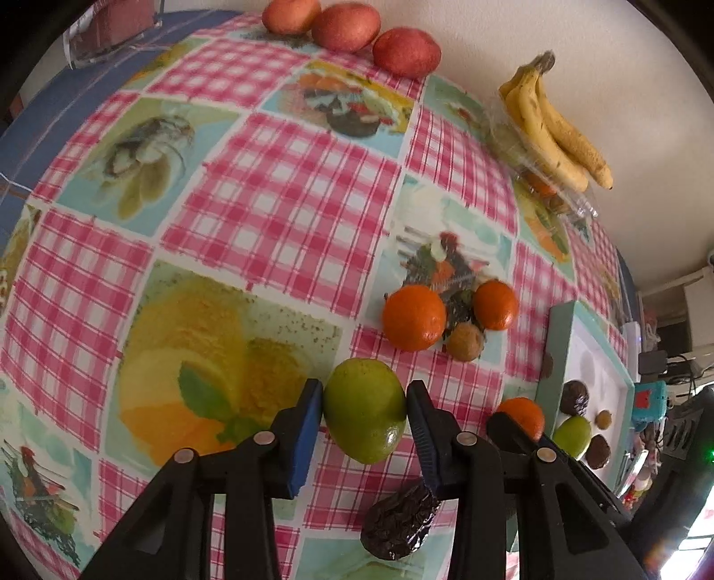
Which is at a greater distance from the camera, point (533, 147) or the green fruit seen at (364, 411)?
point (533, 147)
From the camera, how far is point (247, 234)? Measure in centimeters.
13.7 cm
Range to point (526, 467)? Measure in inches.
2.5 in
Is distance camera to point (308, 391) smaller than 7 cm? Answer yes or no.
no
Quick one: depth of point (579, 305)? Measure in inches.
7.9 in
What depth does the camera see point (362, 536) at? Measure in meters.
0.111 m
